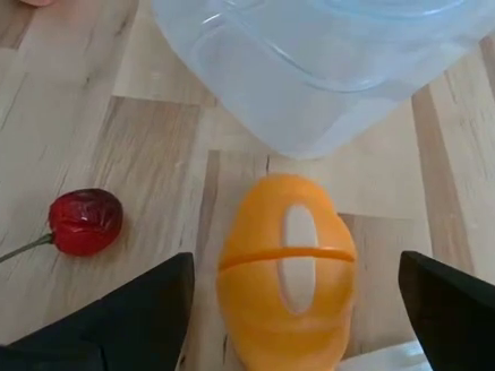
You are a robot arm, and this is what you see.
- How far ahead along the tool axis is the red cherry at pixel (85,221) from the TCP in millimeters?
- 12 mm
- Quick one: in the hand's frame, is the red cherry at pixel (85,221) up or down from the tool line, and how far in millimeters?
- up: 10 mm
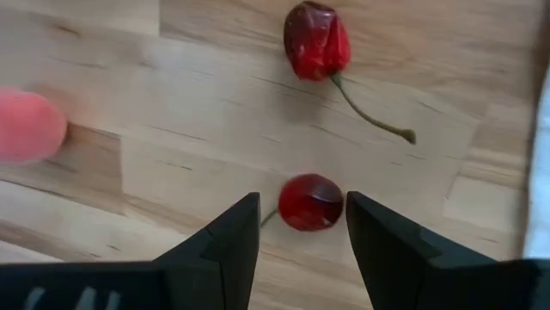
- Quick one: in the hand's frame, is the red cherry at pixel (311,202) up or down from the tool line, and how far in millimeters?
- up: 5 mm
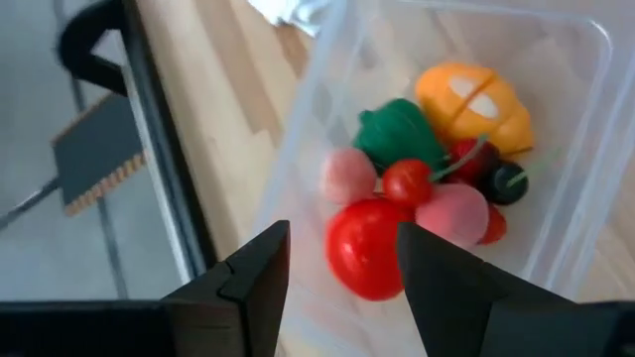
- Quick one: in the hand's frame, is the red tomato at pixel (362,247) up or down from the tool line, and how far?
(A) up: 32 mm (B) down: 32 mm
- (B)
